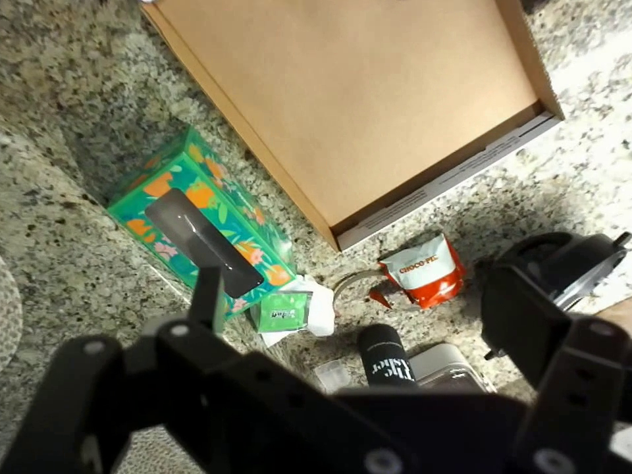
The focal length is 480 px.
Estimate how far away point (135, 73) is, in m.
0.575
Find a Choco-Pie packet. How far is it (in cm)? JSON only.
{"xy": [426, 270], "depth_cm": 70.0}
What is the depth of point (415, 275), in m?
0.707
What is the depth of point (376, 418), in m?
0.089
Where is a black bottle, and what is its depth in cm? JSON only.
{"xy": [384, 355], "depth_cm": 76.2}
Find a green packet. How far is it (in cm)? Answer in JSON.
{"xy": [284, 312], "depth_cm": 73.4}
